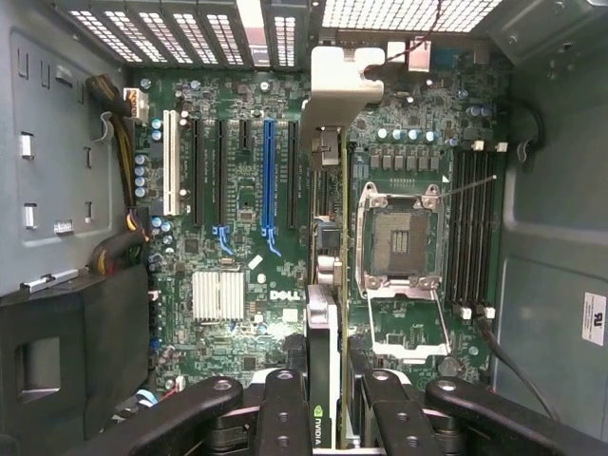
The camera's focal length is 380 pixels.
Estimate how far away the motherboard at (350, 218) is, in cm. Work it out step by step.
Actual span ≈ 30.6 cm
Edges: (150, 226), (499, 213)
Span in the image = √((499 - 150)² + (226 - 213)²) = 349 px
Depth = focal length · actual span / span in the image = 380 · 30.6 / 349 = 33.3 cm
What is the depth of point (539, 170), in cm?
29.0
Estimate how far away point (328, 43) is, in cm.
29.0
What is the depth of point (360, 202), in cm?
32.4
